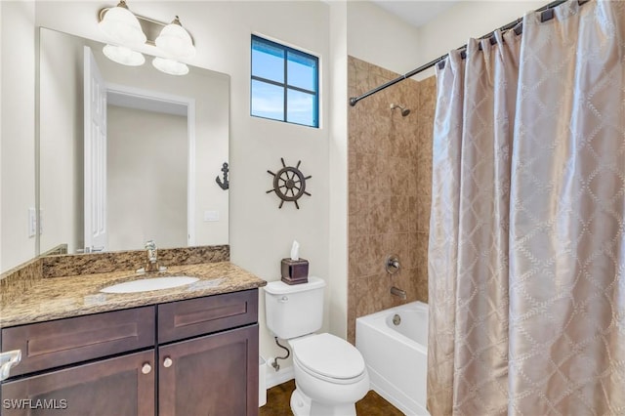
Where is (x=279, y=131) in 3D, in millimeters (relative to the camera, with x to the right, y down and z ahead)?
(-230, -539, 2000)

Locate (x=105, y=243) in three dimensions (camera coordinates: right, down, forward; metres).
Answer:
(-1.07, 0.19, 1.48)

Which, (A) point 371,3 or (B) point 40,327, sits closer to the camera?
(B) point 40,327

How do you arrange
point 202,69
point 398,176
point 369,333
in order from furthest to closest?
1. point 398,176
2. point 369,333
3. point 202,69

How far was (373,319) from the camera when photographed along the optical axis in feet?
6.89

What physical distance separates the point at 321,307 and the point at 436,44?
236 cm

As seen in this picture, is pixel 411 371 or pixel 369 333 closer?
pixel 411 371

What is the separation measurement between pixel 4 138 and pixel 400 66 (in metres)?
2.54

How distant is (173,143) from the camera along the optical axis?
1.64 m

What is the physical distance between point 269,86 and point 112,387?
1884 millimetres

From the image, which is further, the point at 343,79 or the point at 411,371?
the point at 343,79

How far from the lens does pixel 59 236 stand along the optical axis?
1.36 meters

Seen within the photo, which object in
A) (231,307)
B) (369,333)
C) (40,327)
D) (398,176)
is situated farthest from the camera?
(398,176)

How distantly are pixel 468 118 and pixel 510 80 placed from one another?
20cm

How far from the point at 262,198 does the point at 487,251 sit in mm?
1329

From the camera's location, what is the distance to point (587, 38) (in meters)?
0.94

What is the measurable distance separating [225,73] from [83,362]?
5.24 feet

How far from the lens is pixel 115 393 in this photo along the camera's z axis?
1.02 metres

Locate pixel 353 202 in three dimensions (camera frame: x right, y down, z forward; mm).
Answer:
(299, -40, 2100)

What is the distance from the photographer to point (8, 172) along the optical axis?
3.51ft

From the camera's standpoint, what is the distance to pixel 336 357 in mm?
1562

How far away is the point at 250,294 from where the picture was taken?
1.29m

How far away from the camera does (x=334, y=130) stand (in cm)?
218
